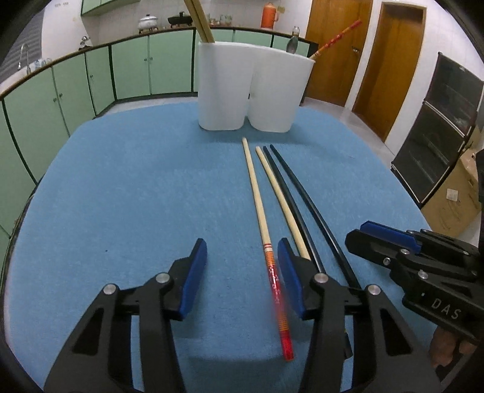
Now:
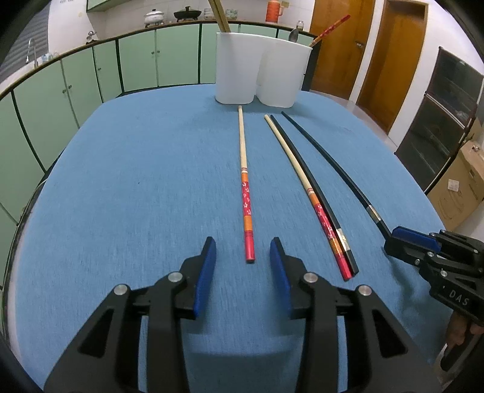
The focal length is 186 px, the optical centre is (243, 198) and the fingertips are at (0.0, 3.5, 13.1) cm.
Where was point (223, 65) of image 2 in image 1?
[207, 83]
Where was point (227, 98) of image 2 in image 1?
[213, 123]
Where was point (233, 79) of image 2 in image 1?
[219, 100]
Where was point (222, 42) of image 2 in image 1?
[204, 54]
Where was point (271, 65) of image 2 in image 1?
[265, 81]
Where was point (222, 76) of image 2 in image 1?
[205, 96]
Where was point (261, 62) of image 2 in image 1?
[252, 77]
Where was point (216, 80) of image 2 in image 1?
[199, 99]
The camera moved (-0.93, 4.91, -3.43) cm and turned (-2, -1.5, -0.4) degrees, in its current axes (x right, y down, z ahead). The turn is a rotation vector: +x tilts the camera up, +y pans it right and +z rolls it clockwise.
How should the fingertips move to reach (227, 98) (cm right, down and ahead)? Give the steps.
In image 1: (213, 123)
Lens distortion: too large to triangulate
Depth by eye ≈ 27.1 cm
Right of the camera ≈ -2.5 cm
Down from the camera ≈ -16.2 cm
From the fingertips = (right, down, depth) - fingertips = (-2.5, -16.2, 27.1) - (0.0, 3.5, 13.1) = (-2.5, -19.7, 14.0) cm
Between the fingers? no
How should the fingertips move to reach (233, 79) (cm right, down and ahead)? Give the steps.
In image 1: (219, 100)
Lens distortion: too large to triangulate
Depth by eye ≈ 24.4 cm
Right of the camera ≈ -1.5 cm
Down from the camera ≈ -18.2 cm
From the fingertips = (right, down, depth) - fingertips = (-1.5, -18.2, 24.4) - (0.0, 3.5, 13.1) = (-1.5, -21.7, 11.3) cm
Between the fingers? no
